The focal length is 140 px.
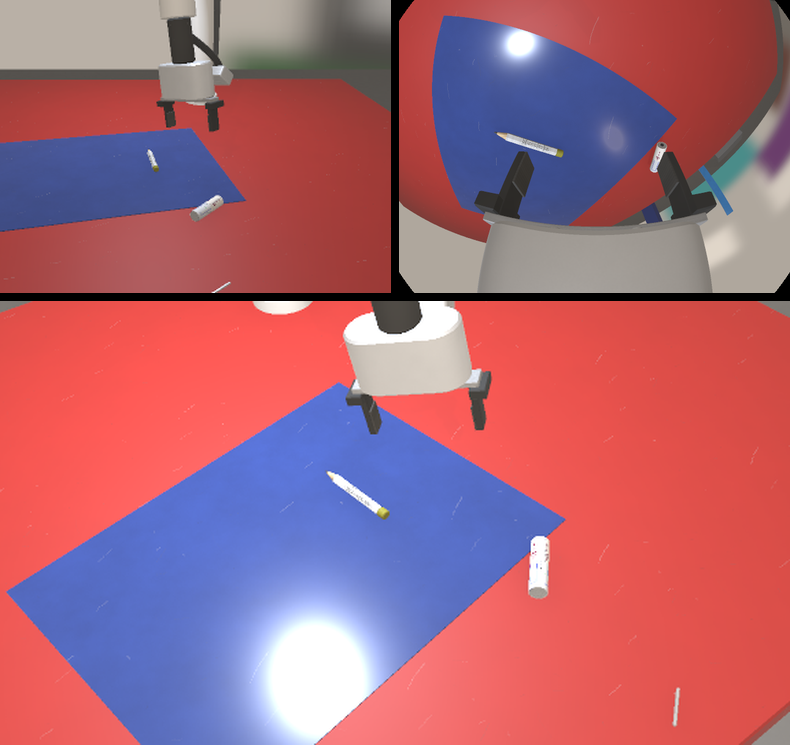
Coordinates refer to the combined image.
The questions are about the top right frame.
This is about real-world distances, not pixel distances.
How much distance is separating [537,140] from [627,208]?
36.1 cm

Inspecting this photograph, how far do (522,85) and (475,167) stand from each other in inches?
6.83

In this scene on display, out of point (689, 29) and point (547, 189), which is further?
point (547, 189)

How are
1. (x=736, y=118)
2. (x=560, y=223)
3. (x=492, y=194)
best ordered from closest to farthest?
(x=492, y=194) → (x=736, y=118) → (x=560, y=223)

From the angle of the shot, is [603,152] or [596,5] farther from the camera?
[603,152]

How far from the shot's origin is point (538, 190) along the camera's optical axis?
260mm

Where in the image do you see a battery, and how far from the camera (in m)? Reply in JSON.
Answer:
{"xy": [657, 156], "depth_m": 0.235}

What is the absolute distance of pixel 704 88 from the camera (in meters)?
0.175

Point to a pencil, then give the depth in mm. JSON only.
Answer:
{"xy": [531, 144], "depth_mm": 174}

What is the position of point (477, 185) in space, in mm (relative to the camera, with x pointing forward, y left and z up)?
(219, 238, -80)

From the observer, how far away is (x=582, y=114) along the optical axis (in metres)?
0.172

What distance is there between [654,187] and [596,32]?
364 millimetres

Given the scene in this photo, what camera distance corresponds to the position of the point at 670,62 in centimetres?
14.3

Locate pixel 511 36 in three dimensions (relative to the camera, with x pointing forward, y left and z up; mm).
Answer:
(93, 80, 105)

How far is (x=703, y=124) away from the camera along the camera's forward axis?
0.232 metres

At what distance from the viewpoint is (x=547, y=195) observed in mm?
277

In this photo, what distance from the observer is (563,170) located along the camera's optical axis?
0.764ft

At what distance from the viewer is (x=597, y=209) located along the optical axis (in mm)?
373

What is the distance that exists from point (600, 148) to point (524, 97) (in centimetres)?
12.8
